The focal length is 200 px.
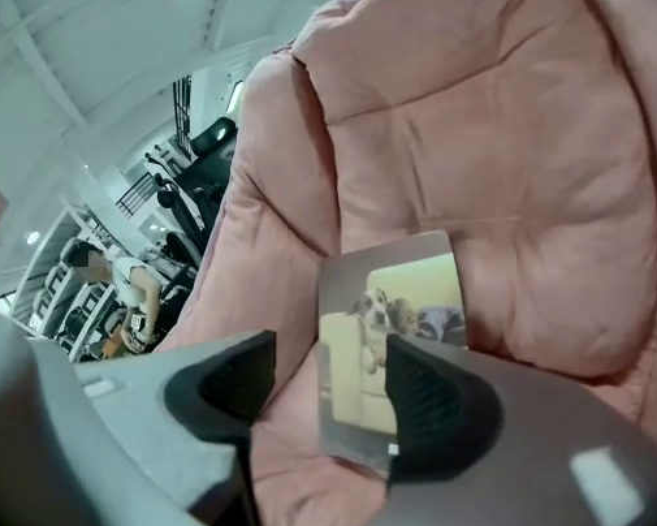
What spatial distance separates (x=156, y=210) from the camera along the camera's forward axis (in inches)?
148.95

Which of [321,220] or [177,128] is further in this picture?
[177,128]

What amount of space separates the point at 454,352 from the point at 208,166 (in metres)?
1.526

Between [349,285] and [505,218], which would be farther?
[349,285]

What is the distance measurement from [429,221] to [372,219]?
70mm

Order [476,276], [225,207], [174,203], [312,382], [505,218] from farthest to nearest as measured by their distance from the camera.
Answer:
[174,203]
[225,207]
[312,382]
[476,276]
[505,218]

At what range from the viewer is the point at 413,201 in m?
0.206

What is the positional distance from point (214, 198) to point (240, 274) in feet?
2.681

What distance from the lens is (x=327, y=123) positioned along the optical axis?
0.824 feet

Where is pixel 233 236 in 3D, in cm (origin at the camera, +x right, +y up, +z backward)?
(-14.6, 3.9, -28.1)

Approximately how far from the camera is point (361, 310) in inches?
8.43

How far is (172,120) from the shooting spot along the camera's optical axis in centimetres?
327.2

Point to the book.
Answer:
[388, 309]

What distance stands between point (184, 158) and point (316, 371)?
20.346 ft

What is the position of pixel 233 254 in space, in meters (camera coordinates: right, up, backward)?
(-0.141, 0.011, -0.274)

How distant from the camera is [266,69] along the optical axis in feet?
0.788

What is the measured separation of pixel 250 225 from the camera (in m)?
0.278

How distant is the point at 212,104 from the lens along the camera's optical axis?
297.4 cm
